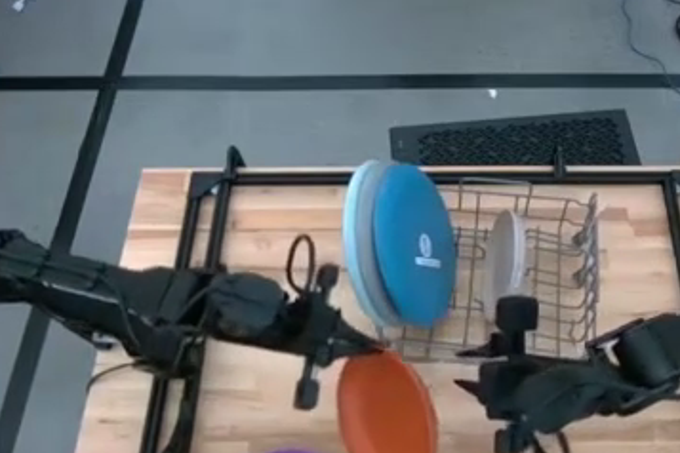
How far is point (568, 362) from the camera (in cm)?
66.6
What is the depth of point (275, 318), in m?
0.72
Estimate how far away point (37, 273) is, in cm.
67.6
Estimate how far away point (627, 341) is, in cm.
61.0
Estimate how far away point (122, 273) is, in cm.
69.6
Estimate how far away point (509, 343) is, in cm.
69.8
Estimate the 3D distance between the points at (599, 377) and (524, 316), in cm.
13.3
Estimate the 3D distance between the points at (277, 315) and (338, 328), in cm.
7.6
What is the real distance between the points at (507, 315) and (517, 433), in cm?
13.5
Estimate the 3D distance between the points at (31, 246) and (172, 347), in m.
0.28
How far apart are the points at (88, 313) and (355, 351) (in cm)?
37.8
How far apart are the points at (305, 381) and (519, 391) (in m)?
0.25
